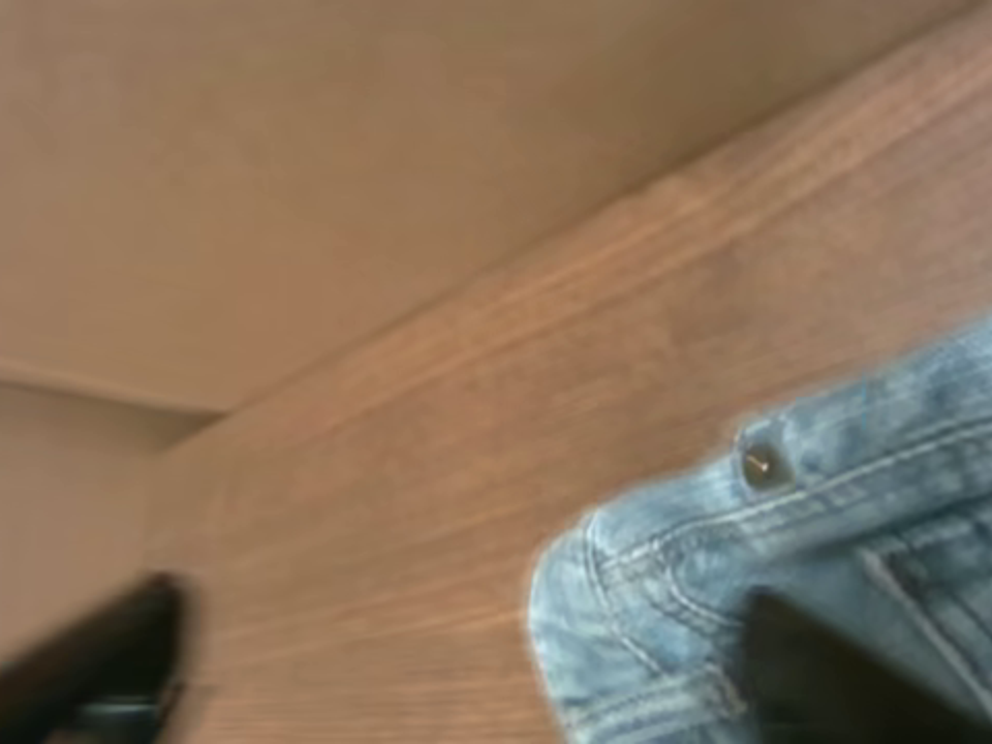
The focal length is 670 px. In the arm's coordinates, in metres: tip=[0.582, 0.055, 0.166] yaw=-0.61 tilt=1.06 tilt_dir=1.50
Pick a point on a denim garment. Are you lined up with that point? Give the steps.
Denim garment: pixel (935, 530)
Where the gripper would land if lowered straight down: (825, 632)
Error right in the picture ~ 0.036 m
Error up in the picture ~ 0.029 m
Picture right, in the arm's axes = (cos(yaw), sin(yaw)) = (cos(-0.61), sin(-0.61)) = (0.820, -0.573)
Picture up, in the arm's axes = (-sin(yaw), cos(yaw)) = (0.573, 0.820)
Move = error right * picture right + error up * picture up = 0.036 * (0.820, -0.573) + 0.029 * (0.573, 0.820) = (0.046, 0.003) m
New position = tip + move = (0.582, 0.055) + (0.046, 0.003) = (0.628, 0.058) m
Distance to move = sqrt(0.046**2 + 0.003**2) = 0.046 m
Lined up (within 0.02 m)? 0.046 >= 0.02, so no
